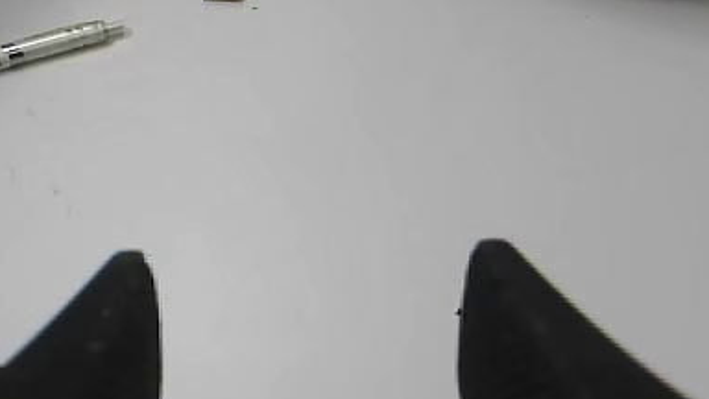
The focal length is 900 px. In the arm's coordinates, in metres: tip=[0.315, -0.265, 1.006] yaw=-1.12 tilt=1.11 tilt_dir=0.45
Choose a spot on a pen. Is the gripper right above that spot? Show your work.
Pen: at (58, 41)
Going straight down, the gripper lands: below the image
Error right in the image ~ -0.118 m
Error up in the image ~ 0.258 m
Image right, in the arm's axes = (cos(yaw), sin(yaw)) = (cos(-1.12), sin(-1.12)) = (0.436, -0.900)
Image up, in the arm's axes = (-sin(yaw), cos(yaw)) = (0.900, 0.436)
Move = error right * image right + error up * image up = -0.118 * (0.436, -0.900) + 0.258 * (0.900, 0.436) = (0.181, 0.219) m
New position = tip + move = (0.315, -0.265) + (0.181, 0.219) = (0.496, -0.046) m
Distance to move = sqrt(0.181**2 + 0.219**2) = 0.284 m
Lined up (within 0.02 m)? 0.284 >= 0.02, so no
